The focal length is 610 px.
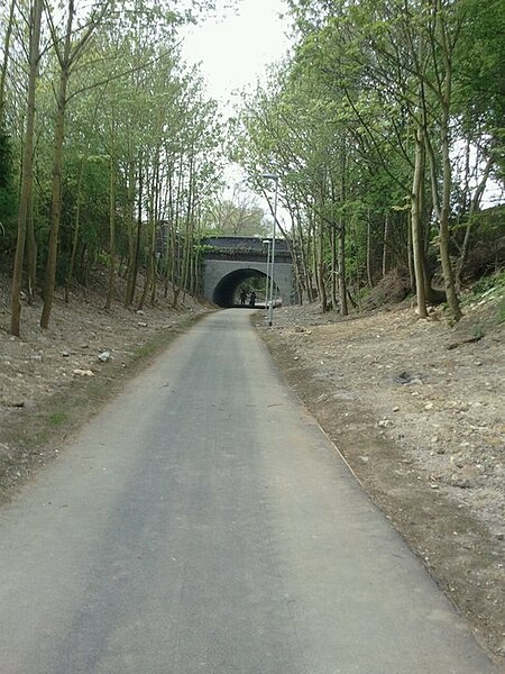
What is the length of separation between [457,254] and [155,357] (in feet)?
40.8

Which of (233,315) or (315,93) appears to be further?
(233,315)

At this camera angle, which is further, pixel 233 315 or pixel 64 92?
pixel 233 315

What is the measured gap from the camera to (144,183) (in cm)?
2772

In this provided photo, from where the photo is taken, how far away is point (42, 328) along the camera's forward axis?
1572 centimetres

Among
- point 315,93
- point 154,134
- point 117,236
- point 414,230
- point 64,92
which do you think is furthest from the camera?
point 117,236

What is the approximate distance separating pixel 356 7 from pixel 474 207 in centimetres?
771

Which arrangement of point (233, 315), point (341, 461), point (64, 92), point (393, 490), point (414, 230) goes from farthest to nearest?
point (233, 315), point (414, 230), point (64, 92), point (341, 461), point (393, 490)

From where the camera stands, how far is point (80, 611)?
3.43 metres

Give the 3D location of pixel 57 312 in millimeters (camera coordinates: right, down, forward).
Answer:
(-6280, -778, 19703)

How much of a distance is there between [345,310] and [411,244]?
546 centimetres

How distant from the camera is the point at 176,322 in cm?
2769

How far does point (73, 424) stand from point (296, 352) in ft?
33.2

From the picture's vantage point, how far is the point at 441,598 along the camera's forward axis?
374 centimetres

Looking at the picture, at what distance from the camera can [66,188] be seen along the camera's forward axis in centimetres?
2375

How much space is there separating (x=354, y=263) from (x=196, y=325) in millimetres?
9357

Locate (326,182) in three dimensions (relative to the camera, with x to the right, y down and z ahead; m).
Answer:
(3.27, -6.87, 27.20)

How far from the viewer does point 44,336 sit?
49.0 feet

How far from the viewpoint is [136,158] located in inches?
993

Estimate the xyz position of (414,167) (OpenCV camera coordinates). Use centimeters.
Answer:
(495, -516, 1866)

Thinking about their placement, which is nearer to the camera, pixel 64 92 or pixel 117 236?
pixel 64 92

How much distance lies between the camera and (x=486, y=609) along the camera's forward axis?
3582 millimetres

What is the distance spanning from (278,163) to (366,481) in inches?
1009
